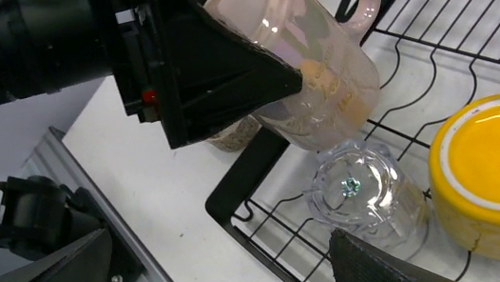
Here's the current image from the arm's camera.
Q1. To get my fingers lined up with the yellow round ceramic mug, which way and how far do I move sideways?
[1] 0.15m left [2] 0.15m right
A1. [2] 0.15m right

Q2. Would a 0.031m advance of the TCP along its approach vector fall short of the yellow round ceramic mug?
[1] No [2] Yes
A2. [2] Yes

